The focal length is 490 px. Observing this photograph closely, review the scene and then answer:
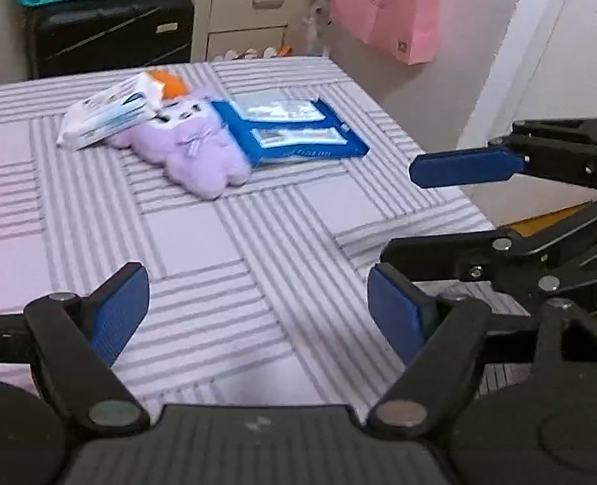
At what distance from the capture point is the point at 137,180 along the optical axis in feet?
1.174

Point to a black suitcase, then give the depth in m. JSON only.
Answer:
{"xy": [112, 29], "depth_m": 0.836}

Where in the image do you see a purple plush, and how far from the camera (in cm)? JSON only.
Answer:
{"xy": [194, 146], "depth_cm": 34.8}

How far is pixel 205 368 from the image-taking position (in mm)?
272

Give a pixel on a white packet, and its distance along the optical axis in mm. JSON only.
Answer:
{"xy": [108, 110], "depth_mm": 343}

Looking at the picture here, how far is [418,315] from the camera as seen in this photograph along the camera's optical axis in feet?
0.377

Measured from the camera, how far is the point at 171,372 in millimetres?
266

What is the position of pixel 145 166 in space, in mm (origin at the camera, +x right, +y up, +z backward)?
(-120, 58, -370)

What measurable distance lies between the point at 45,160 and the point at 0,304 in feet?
0.455

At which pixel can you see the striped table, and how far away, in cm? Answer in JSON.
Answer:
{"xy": [249, 251], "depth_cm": 33.8}

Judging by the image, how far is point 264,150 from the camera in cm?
37.0

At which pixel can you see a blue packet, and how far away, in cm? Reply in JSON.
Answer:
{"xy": [289, 133], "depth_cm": 39.7}

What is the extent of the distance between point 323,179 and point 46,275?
0.234 meters

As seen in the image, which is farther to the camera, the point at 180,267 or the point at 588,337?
the point at 180,267

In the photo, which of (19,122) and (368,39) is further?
(368,39)

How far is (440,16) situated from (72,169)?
894 mm

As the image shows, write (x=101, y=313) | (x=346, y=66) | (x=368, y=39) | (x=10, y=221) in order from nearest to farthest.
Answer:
(x=101, y=313)
(x=10, y=221)
(x=368, y=39)
(x=346, y=66)

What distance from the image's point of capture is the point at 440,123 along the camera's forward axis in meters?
1.073

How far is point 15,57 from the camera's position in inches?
37.77

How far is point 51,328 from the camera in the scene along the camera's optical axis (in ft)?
0.288

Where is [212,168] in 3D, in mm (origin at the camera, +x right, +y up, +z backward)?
(-63, 53, -350)

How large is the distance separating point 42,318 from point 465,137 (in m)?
1.068
